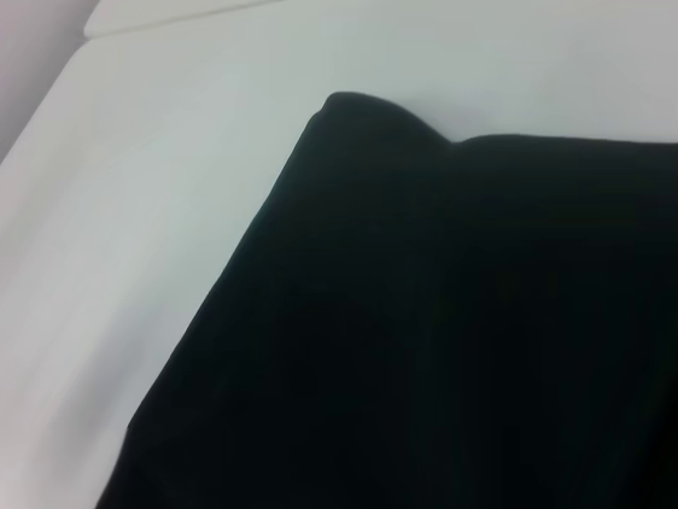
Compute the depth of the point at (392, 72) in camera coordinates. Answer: Somewhere near 15.9 in.
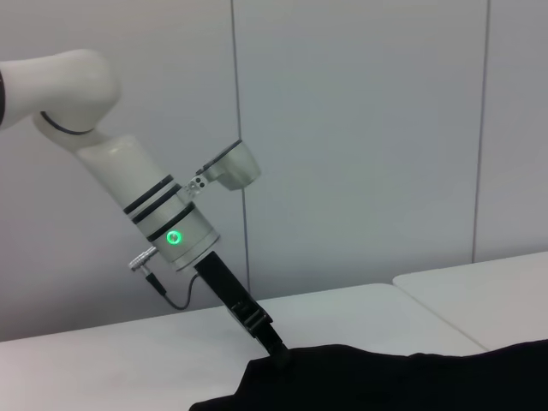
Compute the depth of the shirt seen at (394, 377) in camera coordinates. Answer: Somewhere near 21.4 in.
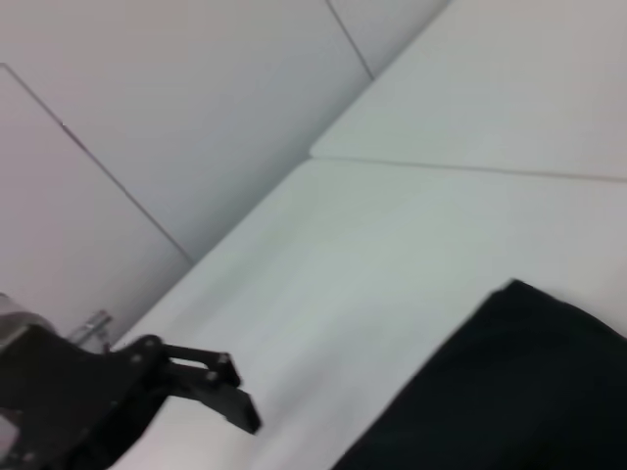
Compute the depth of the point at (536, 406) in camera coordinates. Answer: Somewhere near 13.4 in.
